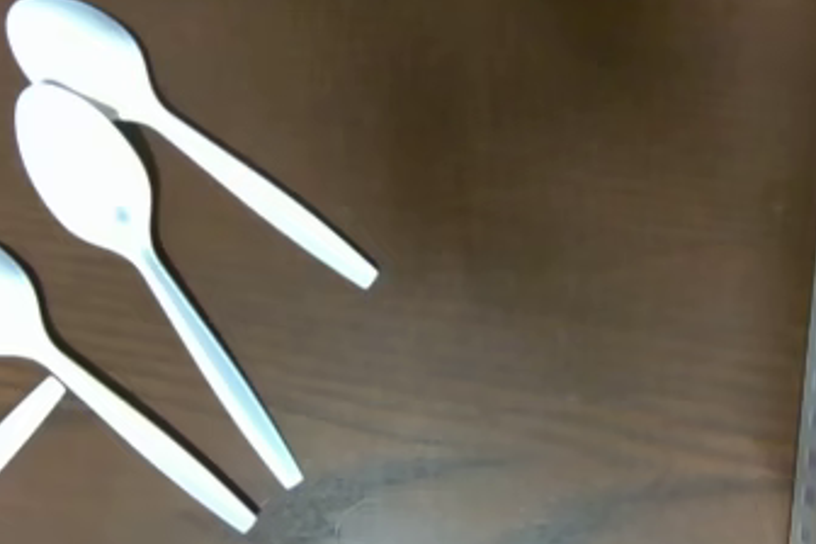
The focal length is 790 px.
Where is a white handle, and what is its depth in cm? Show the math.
Pixel: (224, 375)
Opposite edges: (143, 255), (295, 484)
Apparent span = sqrt((295 - 143)^2 + (484 - 255)^2) = 275 px
True span: about 10.1 cm
Depth = focal length * true span / apparent span = 790 * 10.1 / 275 = 29.0 cm
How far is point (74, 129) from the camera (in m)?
0.281
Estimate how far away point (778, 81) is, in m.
0.281
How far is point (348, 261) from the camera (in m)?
0.288
